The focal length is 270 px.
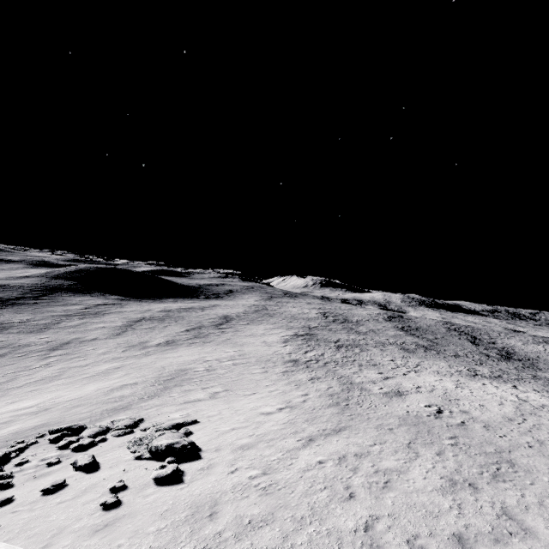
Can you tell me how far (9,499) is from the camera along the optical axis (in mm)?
9438

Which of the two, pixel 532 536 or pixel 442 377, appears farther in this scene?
pixel 442 377

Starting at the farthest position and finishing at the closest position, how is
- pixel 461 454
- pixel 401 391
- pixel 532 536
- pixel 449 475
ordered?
pixel 401 391 → pixel 461 454 → pixel 449 475 → pixel 532 536

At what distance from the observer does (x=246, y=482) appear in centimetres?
920

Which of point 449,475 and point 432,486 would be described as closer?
point 432,486

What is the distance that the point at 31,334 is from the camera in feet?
157

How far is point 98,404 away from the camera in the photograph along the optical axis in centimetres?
2058

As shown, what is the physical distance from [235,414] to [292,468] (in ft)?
23.2

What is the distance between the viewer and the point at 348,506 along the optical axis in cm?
788

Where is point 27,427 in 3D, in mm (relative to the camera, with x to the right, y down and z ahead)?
(-15693, 9709, 17406)

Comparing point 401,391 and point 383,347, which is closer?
point 401,391

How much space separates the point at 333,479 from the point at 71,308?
78192 millimetres

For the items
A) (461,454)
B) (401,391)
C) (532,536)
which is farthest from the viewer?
(401,391)

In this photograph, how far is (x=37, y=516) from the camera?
329 inches

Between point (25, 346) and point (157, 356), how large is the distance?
23.8 meters

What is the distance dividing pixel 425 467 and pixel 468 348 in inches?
2260

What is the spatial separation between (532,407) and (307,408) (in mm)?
16061

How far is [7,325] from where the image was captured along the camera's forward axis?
52.0 m

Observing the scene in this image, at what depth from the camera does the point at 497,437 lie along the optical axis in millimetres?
13164

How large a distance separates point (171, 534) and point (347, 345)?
138 ft

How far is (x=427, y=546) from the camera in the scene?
644cm

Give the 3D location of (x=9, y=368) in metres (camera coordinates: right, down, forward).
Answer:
(-32.70, 11.57, 33.81)

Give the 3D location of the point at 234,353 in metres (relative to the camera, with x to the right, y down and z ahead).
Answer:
(-5.35, 10.65, 36.84)
